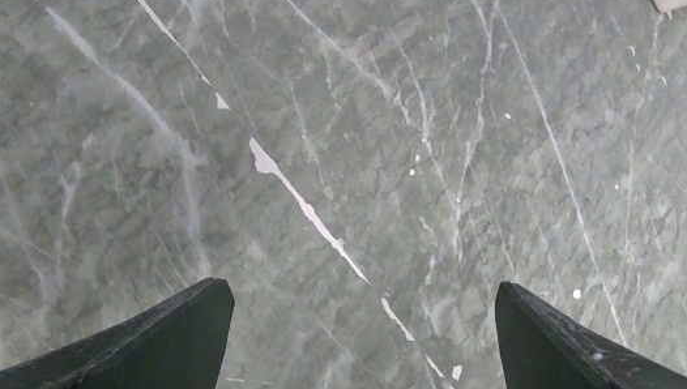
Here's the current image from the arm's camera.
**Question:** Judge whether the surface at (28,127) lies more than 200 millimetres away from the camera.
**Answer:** yes

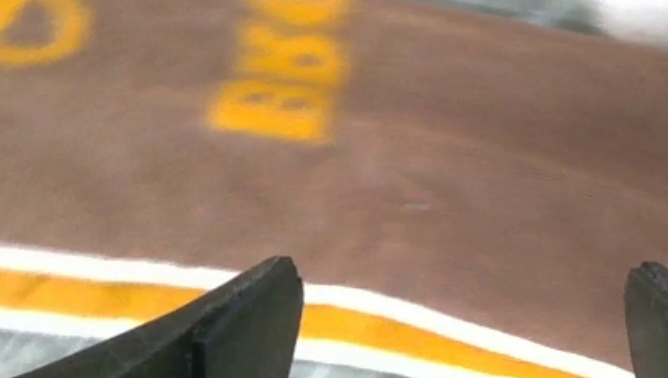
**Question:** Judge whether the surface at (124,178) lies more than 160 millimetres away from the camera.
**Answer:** yes

